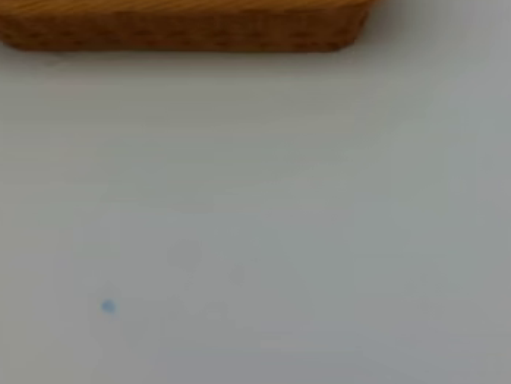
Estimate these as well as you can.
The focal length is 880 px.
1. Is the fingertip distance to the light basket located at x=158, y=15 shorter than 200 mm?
No.
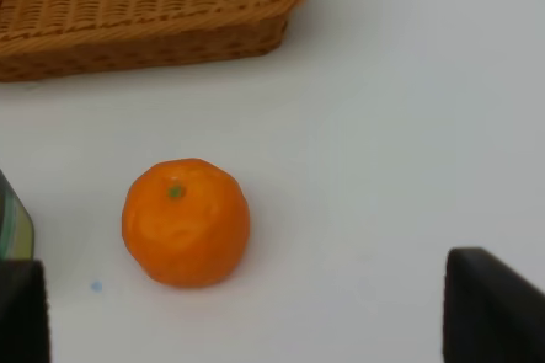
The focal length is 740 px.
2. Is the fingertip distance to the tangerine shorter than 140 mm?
No.
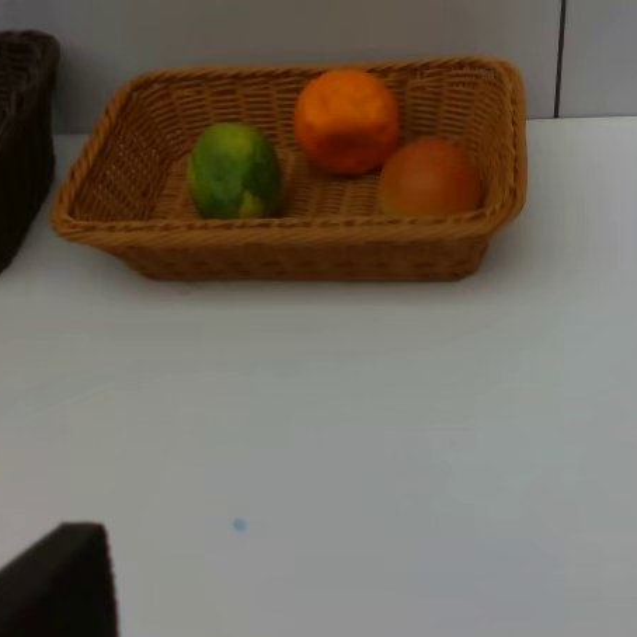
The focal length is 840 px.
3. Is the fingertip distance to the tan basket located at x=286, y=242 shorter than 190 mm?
No.
